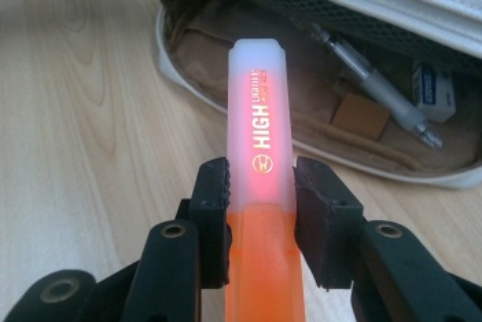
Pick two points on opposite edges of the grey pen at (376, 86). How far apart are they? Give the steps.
Actual size ≈ 10.2 cm
Opposite edges: (312, 25), (439, 146)
Size in pixels = √((439 − 312)² + (146 − 25)²) = 175 px
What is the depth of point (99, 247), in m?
0.15
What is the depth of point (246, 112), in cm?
9.6
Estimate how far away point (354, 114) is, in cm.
16.5
